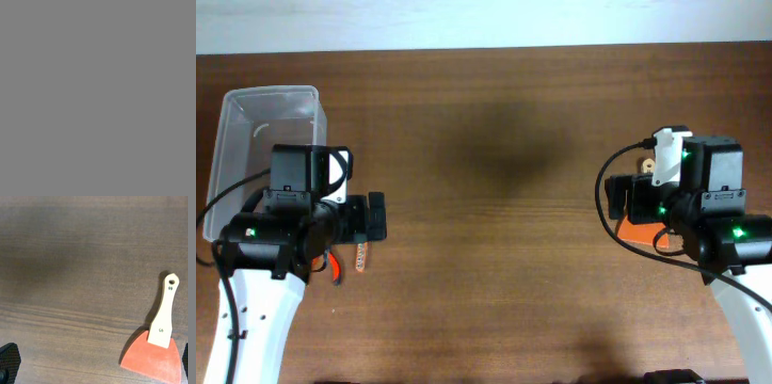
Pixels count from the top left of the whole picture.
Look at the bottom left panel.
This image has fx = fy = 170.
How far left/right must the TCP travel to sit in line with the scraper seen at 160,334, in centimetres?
right by 10.2
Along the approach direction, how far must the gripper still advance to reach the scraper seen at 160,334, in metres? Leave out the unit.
0.153
